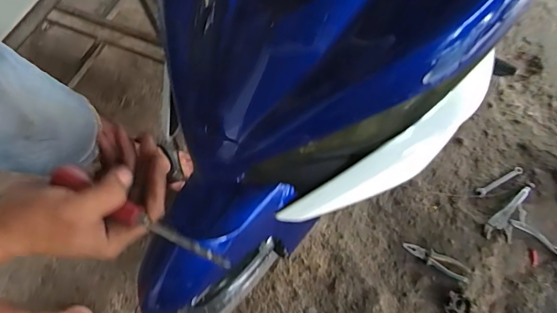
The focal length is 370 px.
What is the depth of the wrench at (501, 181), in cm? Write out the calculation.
Opposite edges: (475, 195), (522, 168)
Real size across the view ≈ 15.7 cm
Size in pixels = sqrt((522 - 475)^2 + (195 - 168)^2) = 54 px
Distance from the camera = focal length * real size / size in pixels = 370 * 15.7 / 54 = 107.6 cm
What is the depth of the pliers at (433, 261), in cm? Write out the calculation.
Opposite edges: (402, 245), (467, 277)
Real size across the view ≈ 19.3 cm
Size in pixels = sqrt((467 - 402)^2 + (277 - 245)^2) = 72 px
Distance from the camera = focal length * real size / size in pixels = 370 * 19.3 / 72 = 99.2 cm
